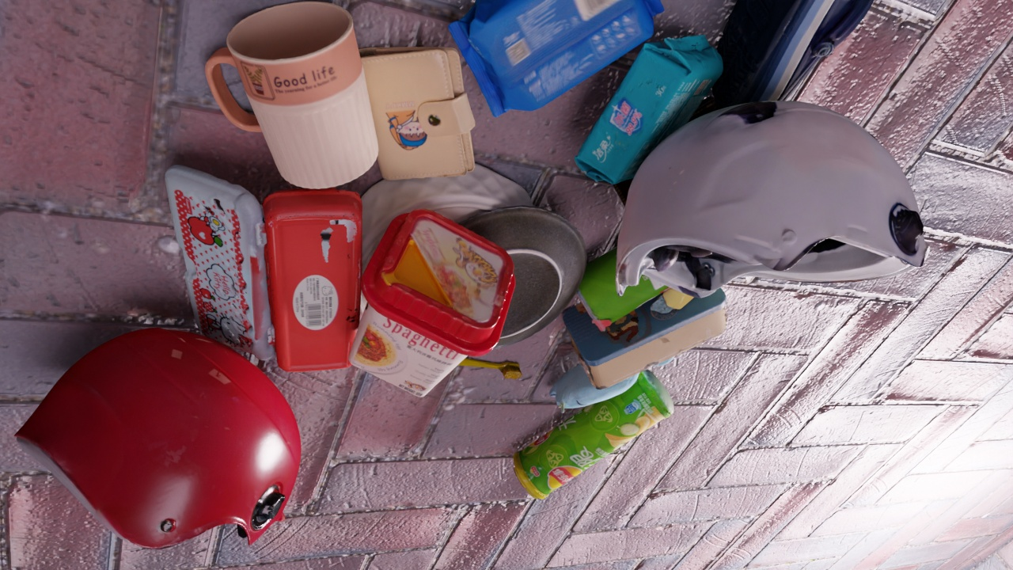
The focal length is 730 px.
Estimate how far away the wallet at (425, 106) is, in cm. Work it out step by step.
Edge pixels: (417, 47), (417, 178)
Physical size ≈ 10.4 cm
Size in pixels = 178 − 47 = 131 px
Depth = focal length × physical size ÷ size in pixels = 730 × 10.4 ÷ 131 = 58.0 cm
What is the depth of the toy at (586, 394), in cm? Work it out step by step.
Edge pixels: (555, 401), (648, 371)
Physical size ≈ 11.6 cm
Size in pixels = √((648 − 555)² + (401 − 371)²) = 98 px
Depth = focal length × physical size ÷ size in pixels = 730 × 11.6 ÷ 98 = 86.4 cm
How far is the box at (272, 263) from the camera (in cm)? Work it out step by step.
Edge pixels: (283, 191), (285, 371)
Physical size ≈ 15.0 cm
Size in pixels = √((285 − 283)² + (371 − 191)²) = 180 px
Depth = focal length × physical size ÷ size in pixels = 730 × 15.0 ÷ 180 = 60.8 cm
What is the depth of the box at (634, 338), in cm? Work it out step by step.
Edge pixels: (572, 344), (725, 326)
Physical size ≈ 17.2 cm
Size in pixels = √((725 − 572)² + (344 − 326)²) = 154 px
Depth = focal length × physical size ÷ size in pixels = 730 × 17.2 ÷ 154 = 81.5 cm
